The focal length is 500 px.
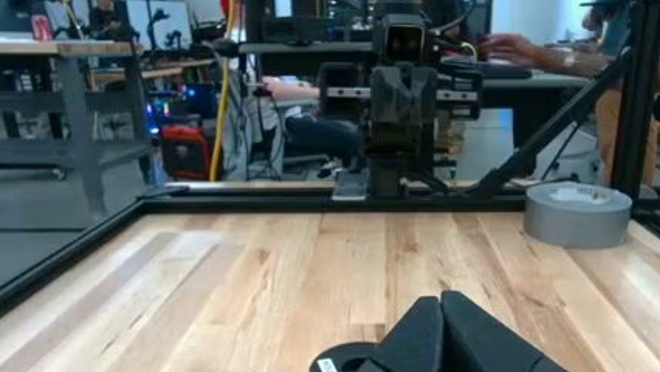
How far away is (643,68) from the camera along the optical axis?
2.157ft

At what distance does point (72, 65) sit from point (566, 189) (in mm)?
2647

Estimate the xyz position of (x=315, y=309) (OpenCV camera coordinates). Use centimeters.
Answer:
(-1.2, 11.0, 44.5)

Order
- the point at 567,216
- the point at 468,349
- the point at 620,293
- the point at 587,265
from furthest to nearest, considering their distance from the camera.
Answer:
the point at 567,216 > the point at 587,265 > the point at 620,293 > the point at 468,349

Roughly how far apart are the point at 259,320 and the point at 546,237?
34.8cm

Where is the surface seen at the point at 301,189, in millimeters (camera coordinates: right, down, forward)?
(-39, 7, 744)

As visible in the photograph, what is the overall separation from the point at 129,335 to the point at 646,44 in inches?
27.97

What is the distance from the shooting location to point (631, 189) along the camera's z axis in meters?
0.70

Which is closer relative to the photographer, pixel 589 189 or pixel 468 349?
pixel 468 349

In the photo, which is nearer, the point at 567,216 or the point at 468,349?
the point at 468,349

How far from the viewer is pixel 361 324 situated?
1.374 feet

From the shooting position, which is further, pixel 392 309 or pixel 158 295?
pixel 158 295

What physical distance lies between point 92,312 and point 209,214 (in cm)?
24.0

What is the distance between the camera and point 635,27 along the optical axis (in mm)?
654

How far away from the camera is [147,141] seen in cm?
328.6

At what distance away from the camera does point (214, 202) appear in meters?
0.70

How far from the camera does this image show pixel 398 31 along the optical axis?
572 mm

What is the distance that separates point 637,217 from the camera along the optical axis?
27.21 inches

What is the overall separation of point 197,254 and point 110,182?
9.490 ft

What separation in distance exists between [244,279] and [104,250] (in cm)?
18.4

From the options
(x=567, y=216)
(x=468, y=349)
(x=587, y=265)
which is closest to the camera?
(x=468, y=349)

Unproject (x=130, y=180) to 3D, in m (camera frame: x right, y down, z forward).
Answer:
(-1.193, -0.024, 3.249)

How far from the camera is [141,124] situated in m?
3.30
